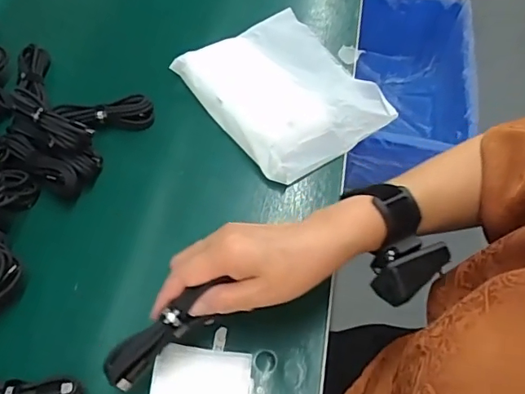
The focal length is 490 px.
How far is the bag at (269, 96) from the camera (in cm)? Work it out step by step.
Edges: (170, 66), (396, 116)
Actual span ~ 25.8 cm
Span in the image = sqrt((396 - 170)**2 + (116 - 66)**2) = 231 px
Depth = focal length * actual span / span in the image = 490 * 25.8 / 231 = 54.7 cm
